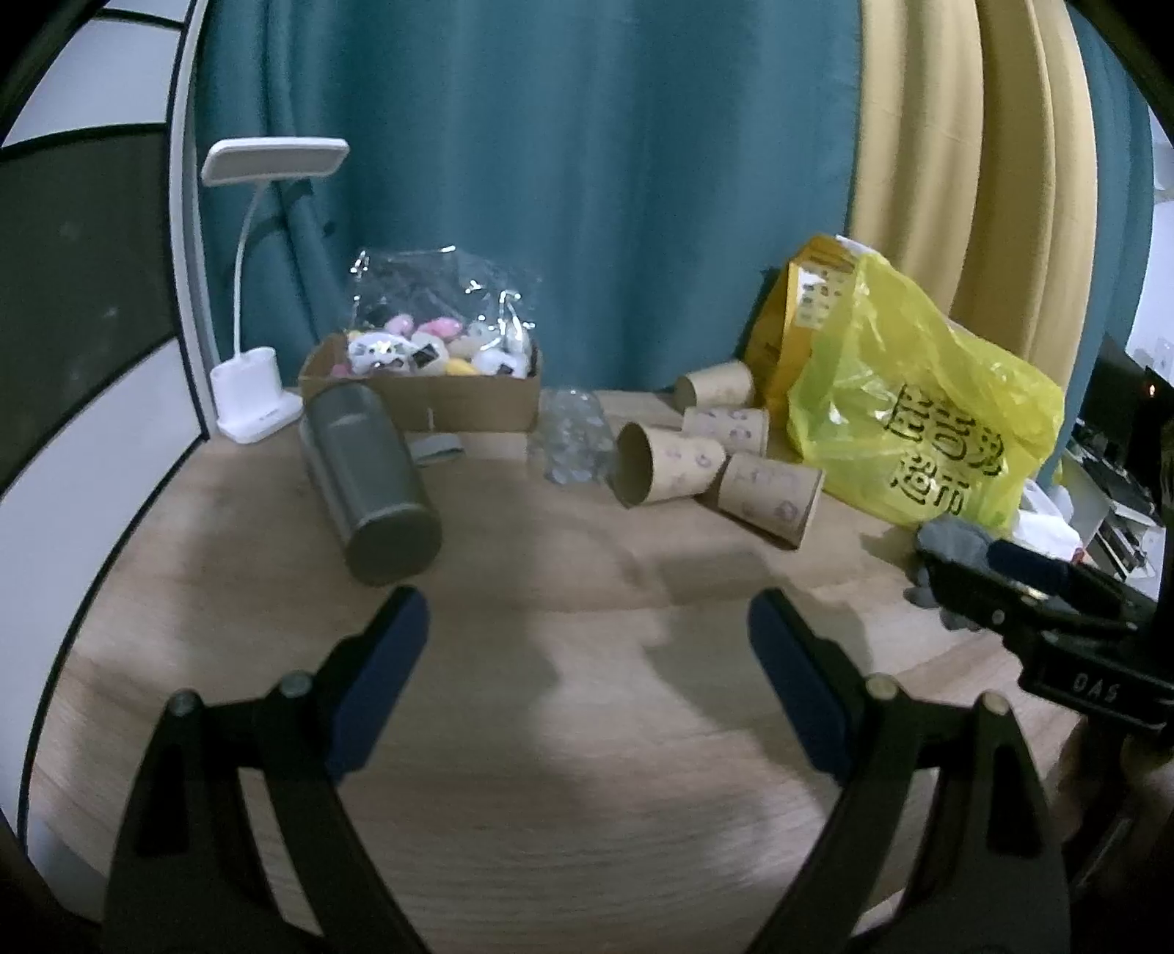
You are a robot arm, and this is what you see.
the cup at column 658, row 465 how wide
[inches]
Approximately 2.3 in.
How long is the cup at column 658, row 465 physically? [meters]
Approximately 0.087 m.
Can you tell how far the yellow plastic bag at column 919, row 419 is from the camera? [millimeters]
Approximately 378 mm.
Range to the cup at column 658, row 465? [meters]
Approximately 0.346 m.
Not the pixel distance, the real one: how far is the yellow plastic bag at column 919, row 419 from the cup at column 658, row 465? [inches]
Approximately 11.9 in.
